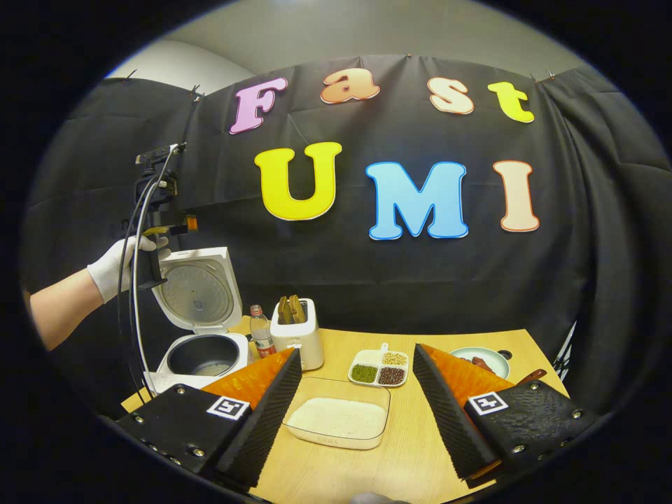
What's the distance from my viewpoint to point (196,172)?
a) 837mm
b) 1535mm
c) 249mm
d) 456mm
Answer:
a
What's the range from the camera to point (196,164)?
a) 2701mm
b) 4872mm
c) 830mm
d) 1497mm
Answer:
c
How long would a straight line from the white rice cooker @ (202,329) to point (325,110) be?
a) 404mm
b) 922mm
c) 610mm
d) 1394mm
Answer:
b
Who's farther from the camera here, point (204,205) or the white rice cooker @ (202,329)?
a) point (204,205)
b) the white rice cooker @ (202,329)
Answer:
a
Between point (196,172) and point (204,205), what's the distance?
a) 192mm
b) 137mm
Answer:
a
Which has the lower depth value, point (400,422) or point (325,110)?
a) point (400,422)
b) point (325,110)
Answer:
a
At what distance from the camera does point (243,332) appear?
a) 792mm
b) 385mm
Answer:
a
Is point (493,348) out past 300mm from the camera?
a) No
b) Yes
Answer:
b
